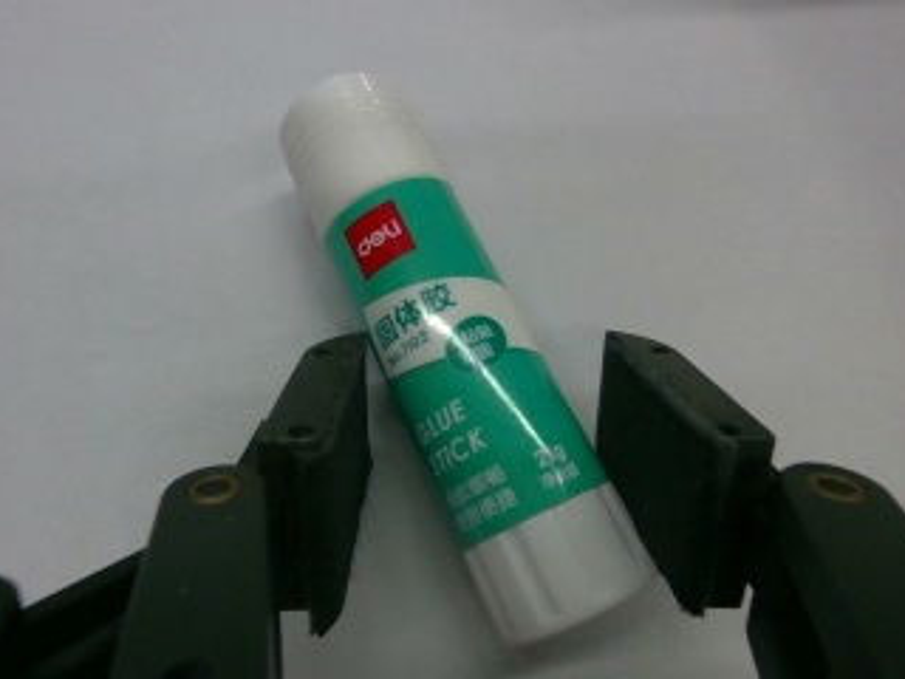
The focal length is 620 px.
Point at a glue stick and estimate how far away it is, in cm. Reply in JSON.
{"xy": [558, 561], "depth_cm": 8.2}
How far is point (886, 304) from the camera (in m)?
0.13
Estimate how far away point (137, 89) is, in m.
0.14
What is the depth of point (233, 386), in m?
0.11
